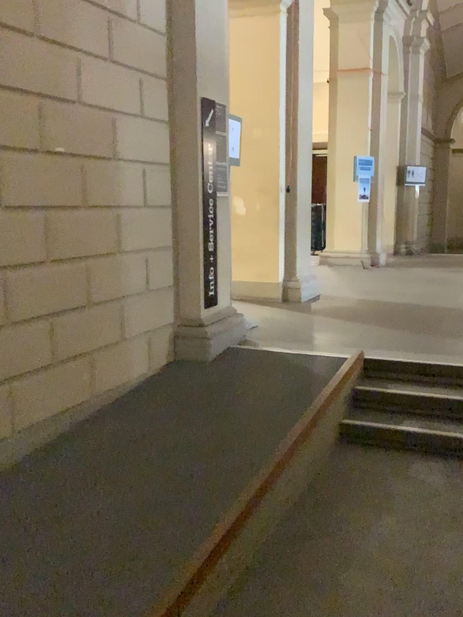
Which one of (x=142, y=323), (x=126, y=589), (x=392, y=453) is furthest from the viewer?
(x=142, y=323)

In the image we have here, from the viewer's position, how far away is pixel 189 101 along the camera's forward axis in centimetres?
492

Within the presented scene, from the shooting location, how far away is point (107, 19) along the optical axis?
156 inches

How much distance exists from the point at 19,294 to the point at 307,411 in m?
1.63

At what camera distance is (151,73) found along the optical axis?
14.7 feet

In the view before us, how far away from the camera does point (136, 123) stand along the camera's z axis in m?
4.31

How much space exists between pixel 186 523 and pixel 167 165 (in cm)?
270

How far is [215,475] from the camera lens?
318cm

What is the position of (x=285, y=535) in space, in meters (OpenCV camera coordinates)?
(0.24, 1.04, 3.07)

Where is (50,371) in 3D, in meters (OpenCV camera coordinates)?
(-0.97, 0.33, 3.66)

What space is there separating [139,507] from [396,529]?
46.8 inches

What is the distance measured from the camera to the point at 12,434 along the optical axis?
3401 mm

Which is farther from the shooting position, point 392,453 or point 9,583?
point 392,453

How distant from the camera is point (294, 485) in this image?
342 centimetres

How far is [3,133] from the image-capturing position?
126 inches

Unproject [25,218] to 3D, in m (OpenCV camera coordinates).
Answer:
(-1.02, -0.44, 3.39)

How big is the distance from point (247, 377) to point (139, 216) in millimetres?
1273

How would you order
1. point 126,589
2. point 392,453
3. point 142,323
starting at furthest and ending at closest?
point 142,323
point 392,453
point 126,589

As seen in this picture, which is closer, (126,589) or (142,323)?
(126,589)

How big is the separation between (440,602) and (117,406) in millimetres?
2210

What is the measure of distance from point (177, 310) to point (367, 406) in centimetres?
152

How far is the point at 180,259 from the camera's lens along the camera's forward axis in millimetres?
4930
